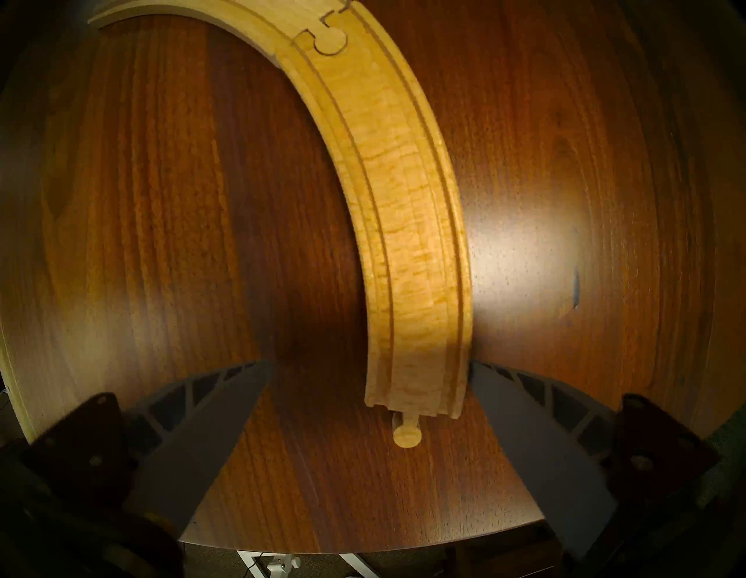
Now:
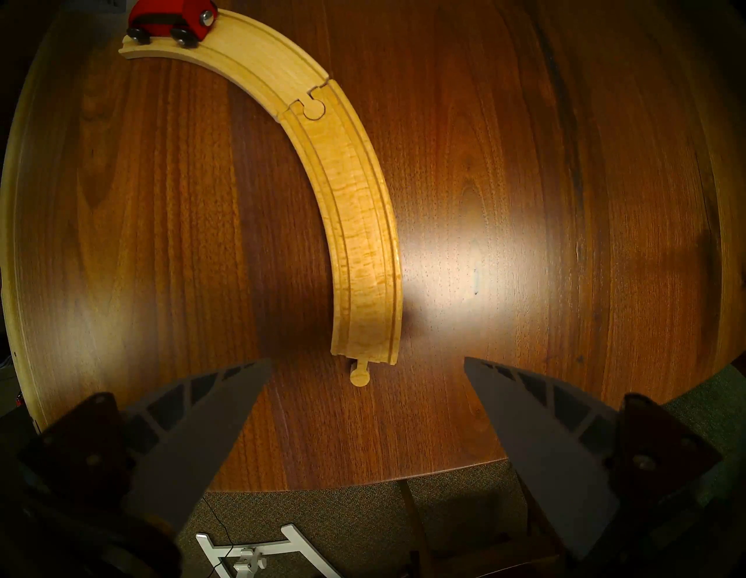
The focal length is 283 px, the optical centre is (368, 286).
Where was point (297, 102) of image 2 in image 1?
[305, 32]
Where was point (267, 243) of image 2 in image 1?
[271, 249]
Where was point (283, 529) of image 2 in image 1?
hidden
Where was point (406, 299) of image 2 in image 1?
[477, 321]
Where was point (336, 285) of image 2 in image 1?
[370, 305]
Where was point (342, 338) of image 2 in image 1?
[381, 382]
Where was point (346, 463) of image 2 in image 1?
[393, 528]
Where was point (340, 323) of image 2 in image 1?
[378, 361]
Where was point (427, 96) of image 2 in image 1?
[490, 26]
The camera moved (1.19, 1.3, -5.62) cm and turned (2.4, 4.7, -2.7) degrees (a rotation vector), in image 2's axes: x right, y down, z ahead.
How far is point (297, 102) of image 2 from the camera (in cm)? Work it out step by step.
In image 1: (305, 32)
Lens distortion: too large to triangulate
Depth ~ 15.1 cm
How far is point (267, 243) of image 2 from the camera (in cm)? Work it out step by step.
In image 1: (271, 249)
Lens distortion: small
Corrected for the turn = (271, 249) rotated by (-2.4, -4.7, 2.7) degrees = (246, 255)
Shift in x = 246 - 267 = -21 px
Pixels from centre = 246 - 368 = -122 px
Depth = (focal length * move right - pixels from centre * move ahead) / shift = (283 * 1.19 - (-122) * (-5.62)) / (-21) = (336.77 - 685.64) / (-21) = -348.87 / (-21) = 16.6 cm
